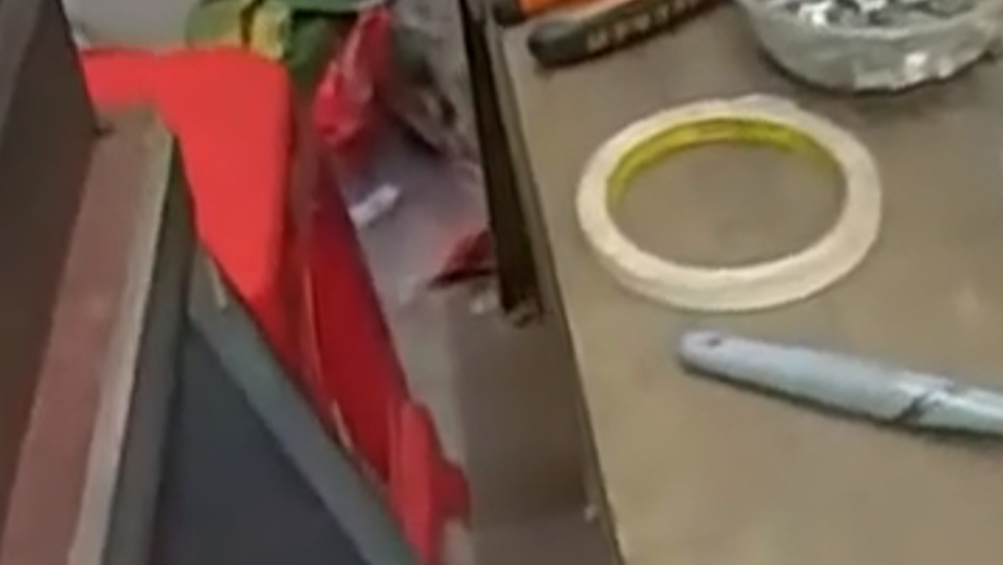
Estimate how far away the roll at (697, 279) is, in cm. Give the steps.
Edge pixels: (573, 203), (882, 203)
Real size ≈ 10.2 cm
Size in pixels = 882 - 573 = 309 px
Focal length ≈ 1880 px
Depth = focal length · real size / size in pixels = 1880 · 10.2 / 309 = 62.1 cm
